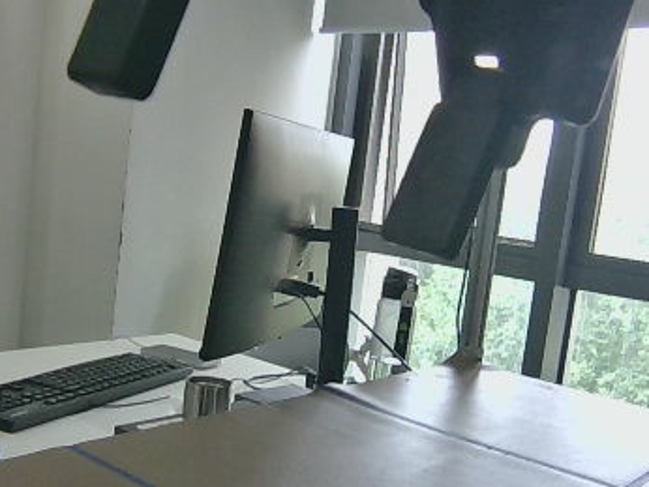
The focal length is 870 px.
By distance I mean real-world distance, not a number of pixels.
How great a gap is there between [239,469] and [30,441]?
41.2 cm

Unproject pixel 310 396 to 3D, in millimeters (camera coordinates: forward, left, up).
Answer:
(1108, 18, -196)

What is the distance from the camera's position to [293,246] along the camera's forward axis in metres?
1.299

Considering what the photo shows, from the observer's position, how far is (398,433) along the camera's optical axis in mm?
999

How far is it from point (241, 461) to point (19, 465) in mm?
207

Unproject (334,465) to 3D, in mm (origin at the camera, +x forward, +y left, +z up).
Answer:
(859, -10, -221)

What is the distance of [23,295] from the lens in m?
2.638

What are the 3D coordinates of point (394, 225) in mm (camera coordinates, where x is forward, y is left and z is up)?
(309, -25, 6)

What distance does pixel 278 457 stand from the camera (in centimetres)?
86.3

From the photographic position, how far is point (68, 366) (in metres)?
1.423

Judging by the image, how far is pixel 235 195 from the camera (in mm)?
1074

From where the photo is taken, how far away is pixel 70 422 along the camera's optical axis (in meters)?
1.190

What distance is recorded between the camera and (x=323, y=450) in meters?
0.902

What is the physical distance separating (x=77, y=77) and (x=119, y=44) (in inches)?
1.12

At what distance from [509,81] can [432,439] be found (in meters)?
0.753

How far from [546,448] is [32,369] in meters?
0.860

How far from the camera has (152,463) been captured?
0.799 meters

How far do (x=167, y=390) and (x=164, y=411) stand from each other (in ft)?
0.394
